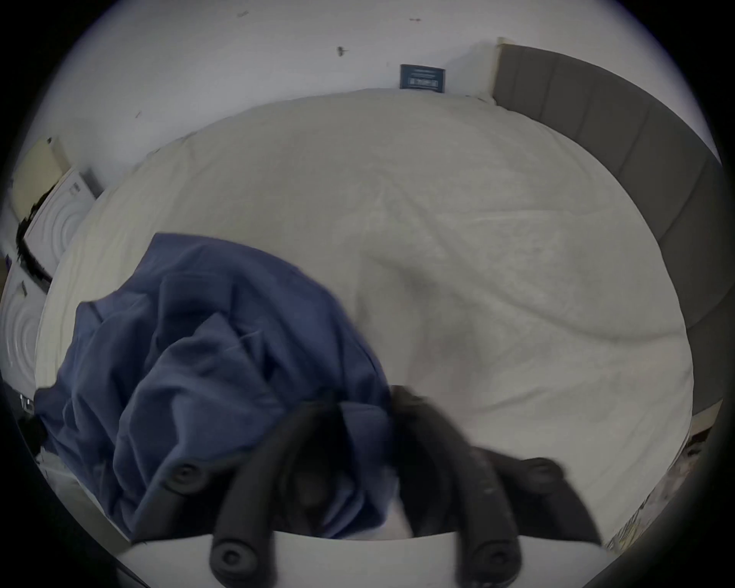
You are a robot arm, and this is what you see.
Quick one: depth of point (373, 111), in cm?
32.2 centimetres
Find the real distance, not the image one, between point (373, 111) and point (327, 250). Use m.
0.366 metres
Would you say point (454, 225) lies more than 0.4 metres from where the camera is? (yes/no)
no
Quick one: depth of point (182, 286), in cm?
12.2 centimetres
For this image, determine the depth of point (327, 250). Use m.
0.151 metres
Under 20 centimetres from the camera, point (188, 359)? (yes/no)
yes
